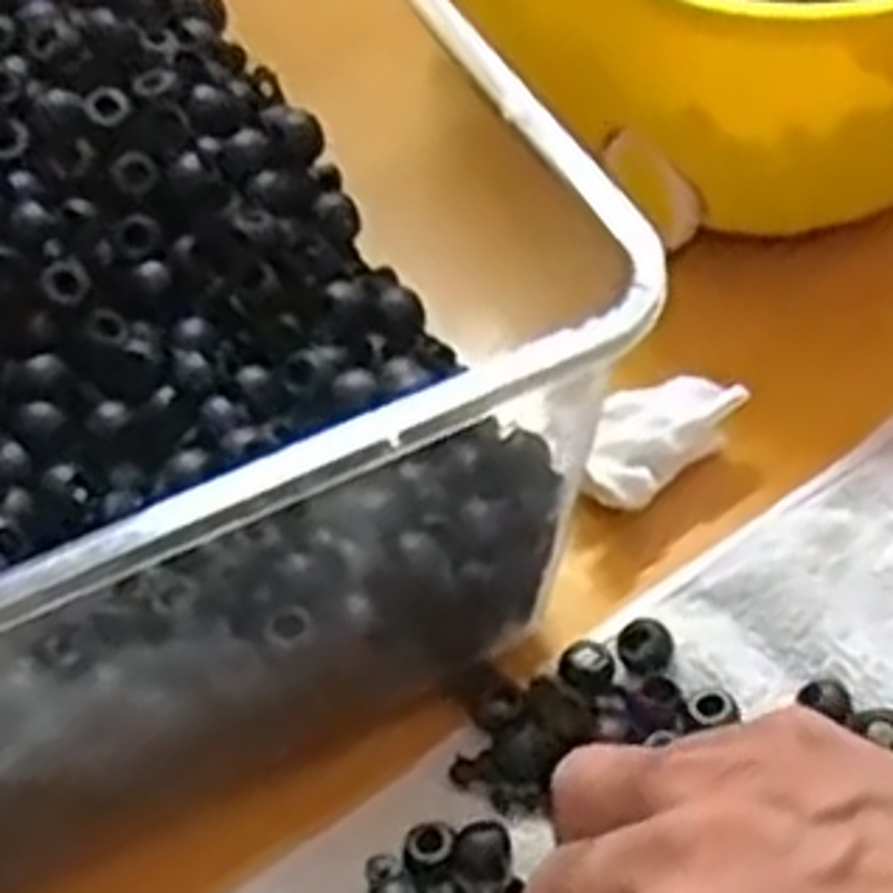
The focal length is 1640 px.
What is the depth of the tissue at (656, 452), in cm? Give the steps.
Endpoints: (598, 504), (743, 385)
Real size ≈ 5.5 cm
Apparent size = sqrt((743 - 598)^2 + (504 - 385)^2) = 188 px
Distance from the camera = focal length * real size / apparent size = 1640 * 5.5 / 188 = 48.0 cm
